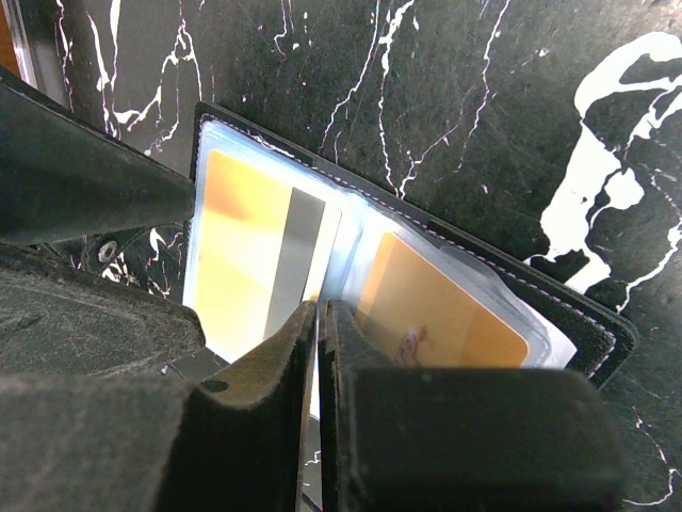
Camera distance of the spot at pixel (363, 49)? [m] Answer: 0.119
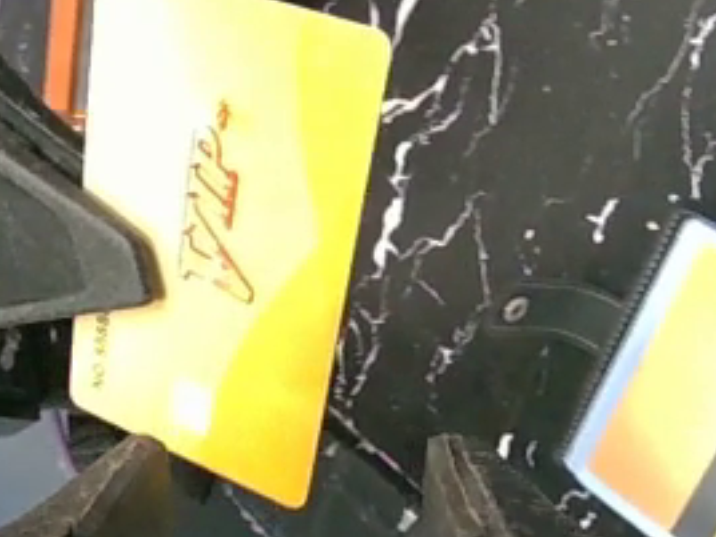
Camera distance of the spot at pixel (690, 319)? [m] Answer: 0.326
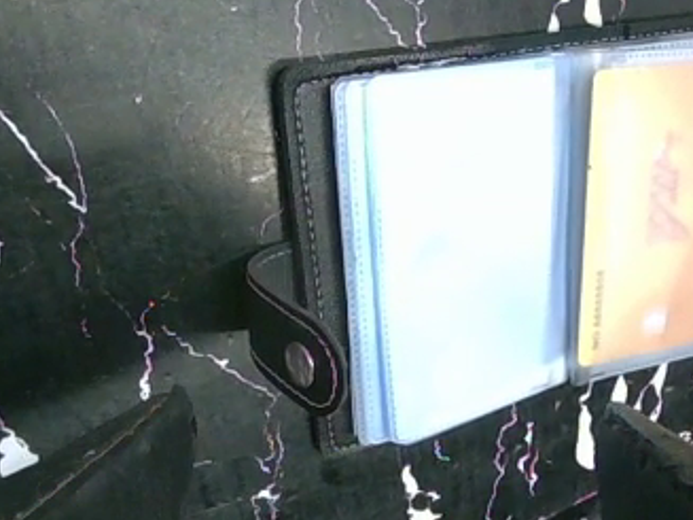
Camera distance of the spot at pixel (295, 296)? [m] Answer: 0.208
